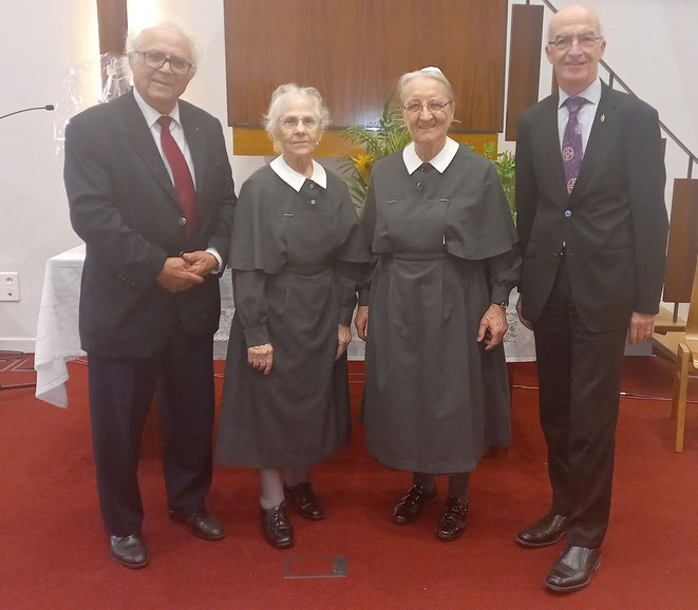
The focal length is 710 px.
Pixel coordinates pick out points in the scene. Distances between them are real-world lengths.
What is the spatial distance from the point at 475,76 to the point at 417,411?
211 cm

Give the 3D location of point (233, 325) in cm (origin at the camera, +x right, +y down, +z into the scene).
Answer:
(-36, 6, 223)

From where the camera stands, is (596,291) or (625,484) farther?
(625,484)

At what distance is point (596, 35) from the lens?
1873 millimetres

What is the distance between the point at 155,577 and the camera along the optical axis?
7.01 ft

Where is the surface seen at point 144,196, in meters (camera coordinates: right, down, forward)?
(-0.57, -0.30, 1.98)

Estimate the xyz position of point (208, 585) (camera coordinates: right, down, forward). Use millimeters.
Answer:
(-416, 831, 2098)

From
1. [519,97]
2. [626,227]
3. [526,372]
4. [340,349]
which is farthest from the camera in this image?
[526,372]

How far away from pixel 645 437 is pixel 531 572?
1383 mm

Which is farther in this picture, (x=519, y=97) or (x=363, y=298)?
(x=519, y=97)

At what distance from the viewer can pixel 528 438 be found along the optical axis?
3.24 metres

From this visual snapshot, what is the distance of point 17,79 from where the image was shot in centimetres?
420

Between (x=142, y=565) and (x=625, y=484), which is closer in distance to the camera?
(x=142, y=565)

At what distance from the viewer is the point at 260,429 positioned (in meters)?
2.25

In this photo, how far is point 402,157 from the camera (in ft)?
7.20

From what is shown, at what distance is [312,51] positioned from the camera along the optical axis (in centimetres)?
358

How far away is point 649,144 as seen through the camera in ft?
6.08

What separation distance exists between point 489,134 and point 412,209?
1769 mm

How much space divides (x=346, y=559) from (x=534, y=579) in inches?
22.6

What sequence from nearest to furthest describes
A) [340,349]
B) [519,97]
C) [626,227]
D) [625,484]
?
[626,227]
[340,349]
[625,484]
[519,97]

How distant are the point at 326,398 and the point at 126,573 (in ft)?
2.65

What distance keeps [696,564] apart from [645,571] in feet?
0.60

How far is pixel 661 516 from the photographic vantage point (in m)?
2.53
